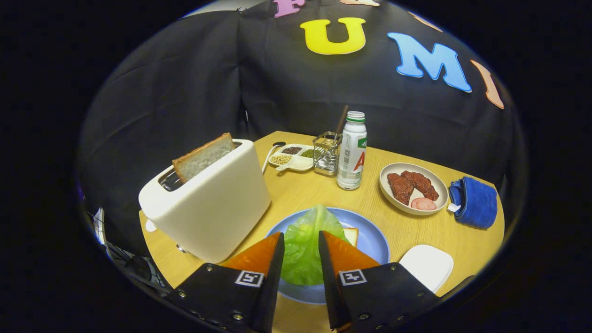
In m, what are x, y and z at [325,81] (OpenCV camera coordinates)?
(0.125, -0.435, 0.576)

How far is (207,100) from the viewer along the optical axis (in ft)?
2.448

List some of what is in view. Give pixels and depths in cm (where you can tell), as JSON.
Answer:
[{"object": "blue plate", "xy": [371, 235], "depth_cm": 21.6}, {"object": "bread", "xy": [352, 235], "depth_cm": 21.9}, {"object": "desk", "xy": [301, 188], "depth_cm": 38.6}, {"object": "white toaster", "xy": [206, 200], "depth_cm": 16.7}, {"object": "leafy greens", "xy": [303, 242]}]

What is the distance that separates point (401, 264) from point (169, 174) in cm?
41.9

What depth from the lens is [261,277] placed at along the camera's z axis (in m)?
0.060

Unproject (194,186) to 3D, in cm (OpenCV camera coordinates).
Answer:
(-12.1, 2.5, 15.3)

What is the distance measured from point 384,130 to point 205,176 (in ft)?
2.087

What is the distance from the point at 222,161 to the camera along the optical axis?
0.196 meters

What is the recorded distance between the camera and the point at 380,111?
51.4 cm

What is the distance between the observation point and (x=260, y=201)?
11.05 inches

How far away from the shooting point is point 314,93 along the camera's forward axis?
63.7 centimetres

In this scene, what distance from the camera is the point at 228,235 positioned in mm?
206

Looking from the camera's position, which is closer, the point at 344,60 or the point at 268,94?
the point at 344,60

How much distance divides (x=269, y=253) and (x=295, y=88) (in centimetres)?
78.0

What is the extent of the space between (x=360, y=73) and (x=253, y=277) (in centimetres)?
71.0

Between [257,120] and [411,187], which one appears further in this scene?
[257,120]

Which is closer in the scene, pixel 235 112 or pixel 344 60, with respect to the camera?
pixel 344 60

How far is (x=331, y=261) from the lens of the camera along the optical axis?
8.2 centimetres
